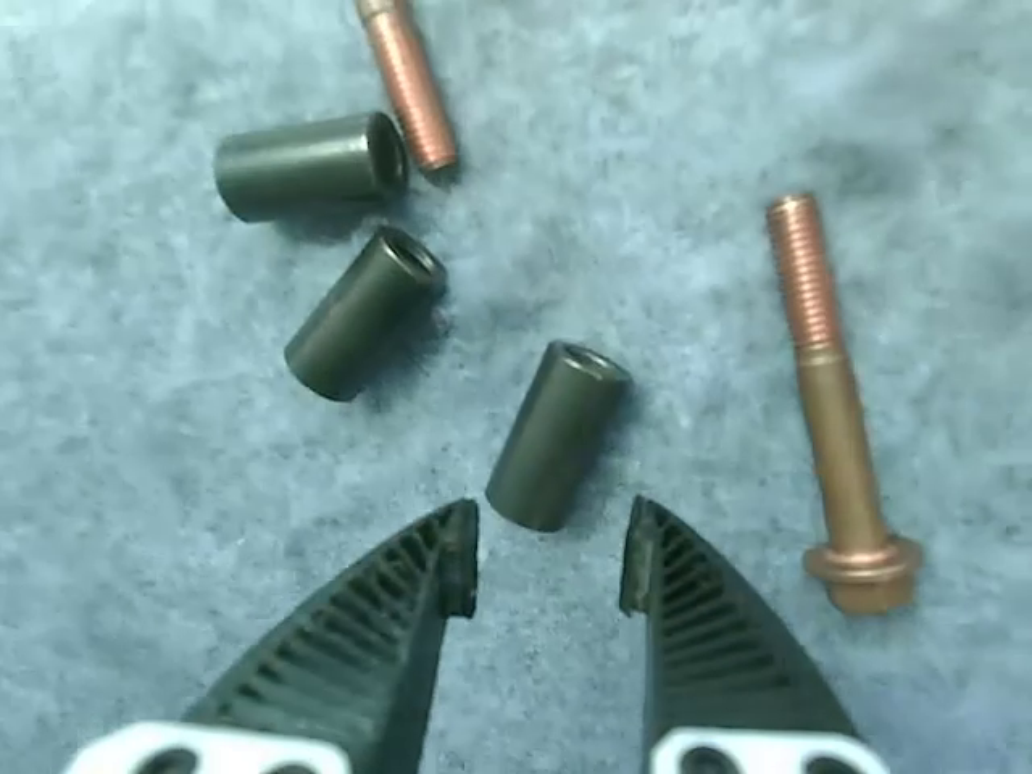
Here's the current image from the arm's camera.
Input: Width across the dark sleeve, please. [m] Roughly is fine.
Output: 0.02 metres.
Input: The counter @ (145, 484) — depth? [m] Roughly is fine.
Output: 0.18 metres.
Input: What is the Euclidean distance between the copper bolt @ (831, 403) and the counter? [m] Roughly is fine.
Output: 0.16 metres.
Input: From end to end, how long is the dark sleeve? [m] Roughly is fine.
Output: 0.04 metres.
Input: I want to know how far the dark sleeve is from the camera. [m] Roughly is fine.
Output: 0.14 metres.
